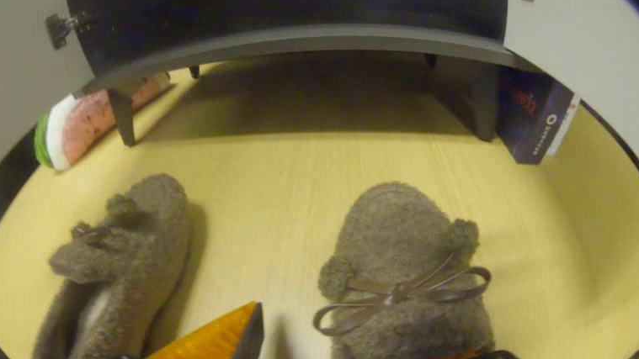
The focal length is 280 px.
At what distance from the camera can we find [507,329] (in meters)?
0.124

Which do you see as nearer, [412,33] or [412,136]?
[412,33]

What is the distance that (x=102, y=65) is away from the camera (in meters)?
0.223

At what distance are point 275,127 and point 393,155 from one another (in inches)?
5.29

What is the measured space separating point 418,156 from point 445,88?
188 millimetres

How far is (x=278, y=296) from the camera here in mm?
161

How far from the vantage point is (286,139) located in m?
0.276

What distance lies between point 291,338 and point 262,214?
111mm

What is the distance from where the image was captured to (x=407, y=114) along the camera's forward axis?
298 millimetres

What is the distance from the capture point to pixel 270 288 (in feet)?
0.541

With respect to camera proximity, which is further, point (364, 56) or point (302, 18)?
point (364, 56)

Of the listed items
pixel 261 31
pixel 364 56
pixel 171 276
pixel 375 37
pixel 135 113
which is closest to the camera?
pixel 171 276

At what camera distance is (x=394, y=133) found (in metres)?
0.274

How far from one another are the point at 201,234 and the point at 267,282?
73mm

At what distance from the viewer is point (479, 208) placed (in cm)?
19.8

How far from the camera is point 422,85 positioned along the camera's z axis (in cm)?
35.4

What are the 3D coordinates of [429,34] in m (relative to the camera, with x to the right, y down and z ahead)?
(0.099, -0.150, 0.195)

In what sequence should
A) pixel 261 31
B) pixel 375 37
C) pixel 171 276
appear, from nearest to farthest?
pixel 171 276 < pixel 375 37 < pixel 261 31

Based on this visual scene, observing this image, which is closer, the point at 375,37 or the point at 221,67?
the point at 375,37

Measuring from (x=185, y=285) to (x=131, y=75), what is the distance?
231mm

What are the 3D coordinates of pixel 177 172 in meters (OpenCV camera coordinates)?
(-0.150, -0.010, 0.256)

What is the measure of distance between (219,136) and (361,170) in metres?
0.170

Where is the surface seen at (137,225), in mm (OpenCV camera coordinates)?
(-118, 32, 143)
